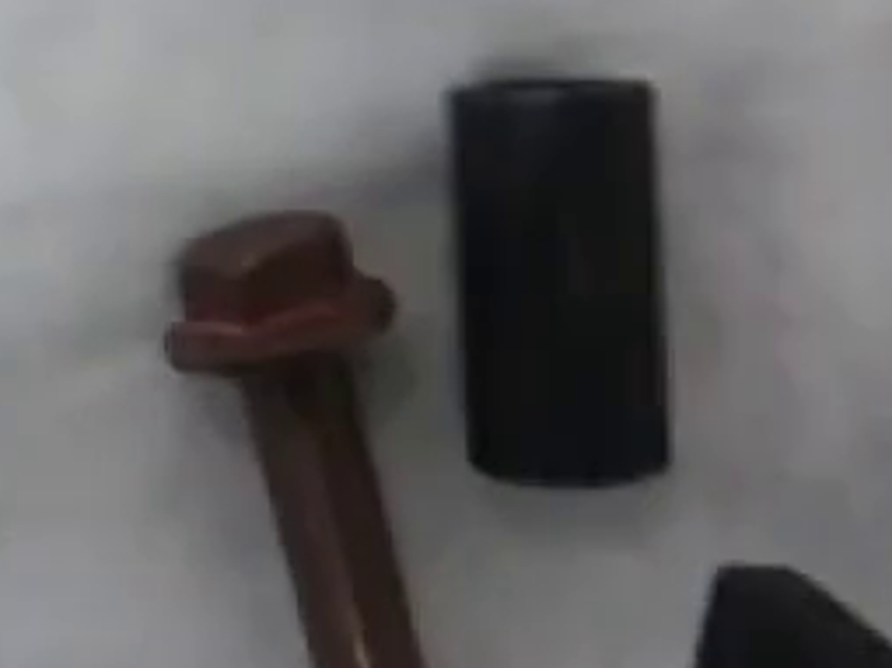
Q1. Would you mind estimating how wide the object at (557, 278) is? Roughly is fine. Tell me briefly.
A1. I'd estimate 17 mm.

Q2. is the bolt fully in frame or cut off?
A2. Cut off at the bottom edge

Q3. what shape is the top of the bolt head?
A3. Hexagonal

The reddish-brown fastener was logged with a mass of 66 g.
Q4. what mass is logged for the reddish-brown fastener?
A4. Its logged mass is 66 g.

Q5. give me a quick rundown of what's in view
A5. A reddish-brown flanged bolt and a black cylindrical piece are on a pale, whitish surface. Part of another dark object shows in the bottom right corner. The image is fairly blurry.

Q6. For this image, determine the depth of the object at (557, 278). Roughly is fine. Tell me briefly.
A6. It's roughly 145 mm from the lens.

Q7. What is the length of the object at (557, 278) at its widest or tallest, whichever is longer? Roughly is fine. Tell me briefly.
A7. Roughly 35 mm.

